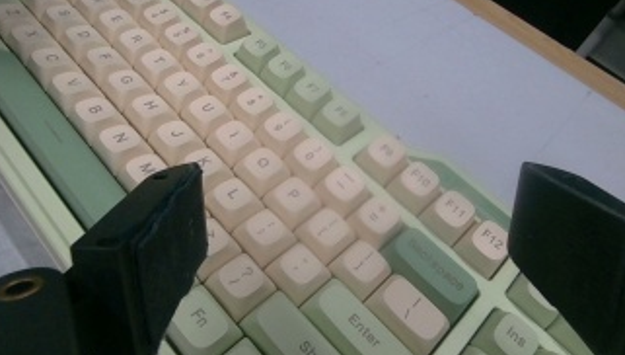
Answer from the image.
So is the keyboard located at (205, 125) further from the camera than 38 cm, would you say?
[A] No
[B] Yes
A
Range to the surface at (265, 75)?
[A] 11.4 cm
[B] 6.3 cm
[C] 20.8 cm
C
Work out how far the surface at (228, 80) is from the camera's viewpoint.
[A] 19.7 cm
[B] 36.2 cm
A
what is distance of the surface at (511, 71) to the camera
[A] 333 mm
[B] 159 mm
A
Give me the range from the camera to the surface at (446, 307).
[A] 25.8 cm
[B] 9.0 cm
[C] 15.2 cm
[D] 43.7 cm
C
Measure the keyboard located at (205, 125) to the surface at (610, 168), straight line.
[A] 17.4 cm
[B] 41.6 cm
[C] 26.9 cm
C
